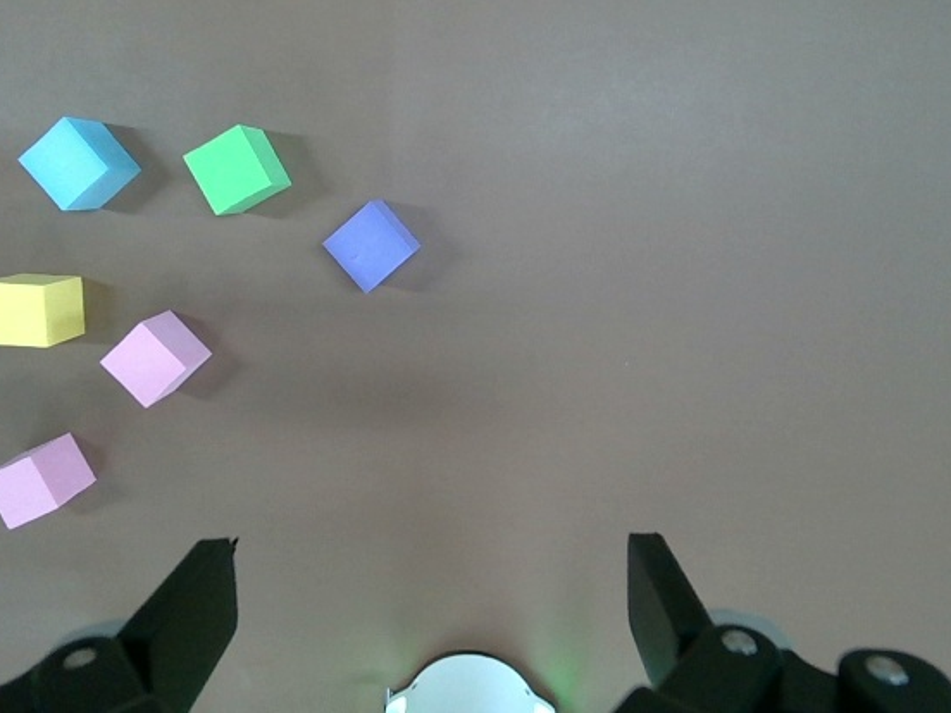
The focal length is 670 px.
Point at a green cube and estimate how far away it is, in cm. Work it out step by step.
Position in the image: (236, 169)
Endpoints: (202, 189), (273, 150)
Size in the image = sqrt((273 - 202)^2 + (189 - 150)^2) = 81 px
Actual size: about 7.4 cm
Depth = focal length * actual size / size in the image = 670 * 7.4 / 81 = 61.2 cm
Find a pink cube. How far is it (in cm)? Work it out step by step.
Position in the image: (42, 479)
Endpoints: (23, 453), (54, 509)
Size in the image = sqrt((54 - 23)^2 + (509 - 453)^2) = 64 px
Actual size: about 6.3 cm
Depth = focal length * actual size / size in the image = 670 * 6.3 / 64 = 66.0 cm
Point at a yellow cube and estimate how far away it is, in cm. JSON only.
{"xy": [30, 309], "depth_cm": 61.8}
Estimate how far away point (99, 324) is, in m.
0.689
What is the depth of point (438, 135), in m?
0.638
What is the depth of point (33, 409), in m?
0.709
